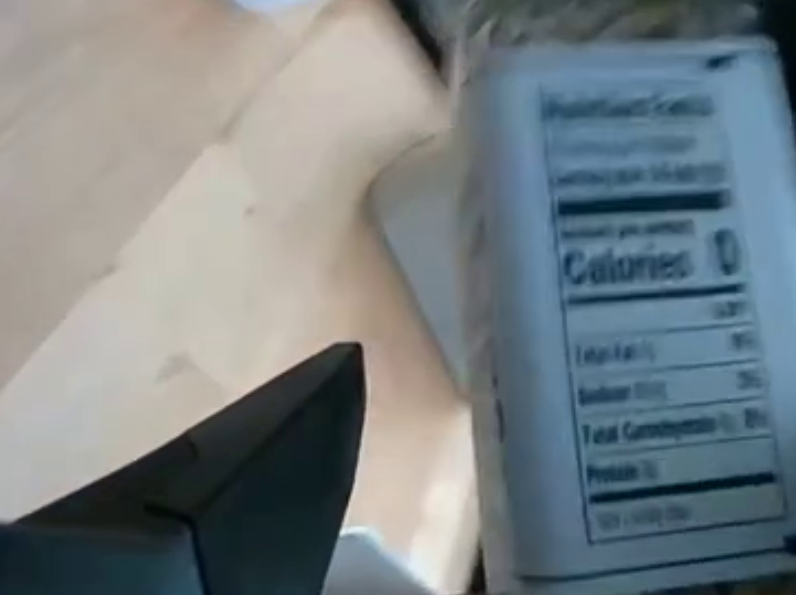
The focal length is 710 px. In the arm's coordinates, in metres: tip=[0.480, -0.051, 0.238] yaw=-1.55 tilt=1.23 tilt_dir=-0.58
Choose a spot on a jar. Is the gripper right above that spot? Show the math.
Jar: pixel (673, 501)
Spot straight below the gripper: (561, 364)
Error right in the picture ≈ -0.011 m, after correcting for the viewing angle (in raw pixels, the point is right of the landing spot)
Error up in the picture ≈ -0.024 m
Picture right, in the arm's axes = (cos(yaw), sin(yaw)) = (cos(-1.55), sin(-1.55)) = (0.021, -1.000)
Picture up, in the arm's axes = (-sin(yaw), cos(yaw)) = (1.000, 0.021)
Move = error right × picture right + error up × picture up = -0.011 × (0.021, -1.000) + (-0.024) × (1.000, 0.021) = (-0.024, 0.010) m
New position = tip + move = (0.480, -0.051) + (-0.024, 0.010) = (0.456, -0.041) m
Distance to move = √((-0.024)² + 0.010²) = 0.026 m
Lined up (within 0.02 m)? 0.026 ≥ 0.02, so no
